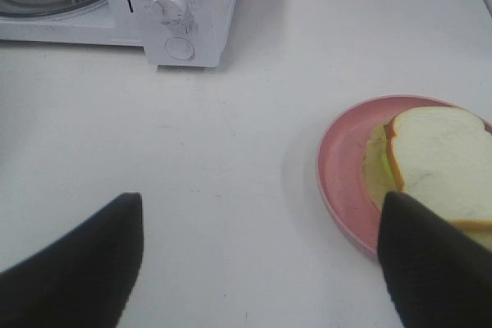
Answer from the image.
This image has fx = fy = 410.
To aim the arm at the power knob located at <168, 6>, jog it 9.4 cm left and 2.5 cm up.
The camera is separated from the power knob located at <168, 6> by 44.2 cm.
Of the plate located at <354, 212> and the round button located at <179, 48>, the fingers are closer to the plate.
